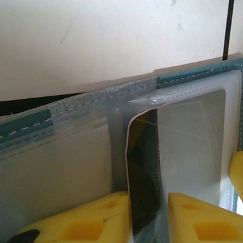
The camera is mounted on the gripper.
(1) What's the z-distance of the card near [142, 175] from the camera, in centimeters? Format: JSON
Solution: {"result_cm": 9.5}
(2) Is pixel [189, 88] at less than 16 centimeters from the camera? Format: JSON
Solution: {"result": true}
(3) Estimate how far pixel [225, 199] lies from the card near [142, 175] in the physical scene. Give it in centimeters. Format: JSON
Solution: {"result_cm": 7.1}
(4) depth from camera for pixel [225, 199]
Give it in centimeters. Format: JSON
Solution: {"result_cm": 13.8}
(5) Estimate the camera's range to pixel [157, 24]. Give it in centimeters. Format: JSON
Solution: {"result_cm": 8.8}
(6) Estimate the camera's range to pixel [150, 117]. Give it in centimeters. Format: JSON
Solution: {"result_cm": 9.2}
